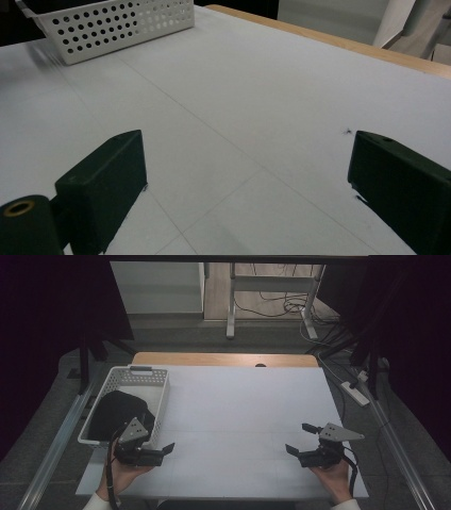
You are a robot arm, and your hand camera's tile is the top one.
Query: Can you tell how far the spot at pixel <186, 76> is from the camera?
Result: Depth: 35.5 cm.
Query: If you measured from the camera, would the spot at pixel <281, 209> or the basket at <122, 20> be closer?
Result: Closer: the spot at pixel <281, 209>
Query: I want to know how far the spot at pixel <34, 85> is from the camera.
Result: Depth: 34.4 cm.
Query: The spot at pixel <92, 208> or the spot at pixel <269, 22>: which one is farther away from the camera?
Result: The spot at pixel <269, 22>, by depth.
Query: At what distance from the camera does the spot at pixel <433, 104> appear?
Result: 27.9 cm.
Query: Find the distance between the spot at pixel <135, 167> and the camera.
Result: Estimated at 8.8 cm.
